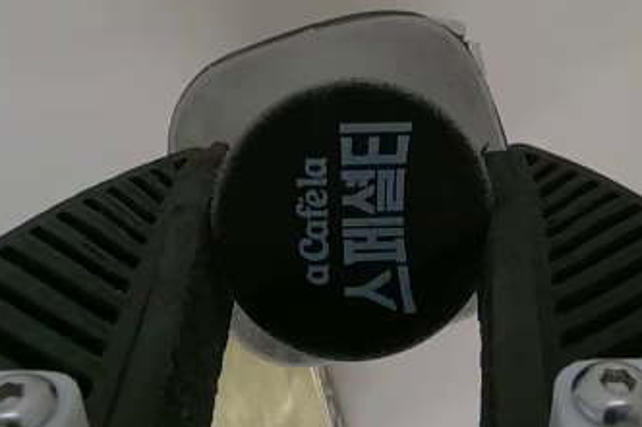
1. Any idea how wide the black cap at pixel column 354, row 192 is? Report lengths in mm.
35 mm
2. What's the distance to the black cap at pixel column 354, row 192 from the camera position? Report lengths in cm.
10 cm
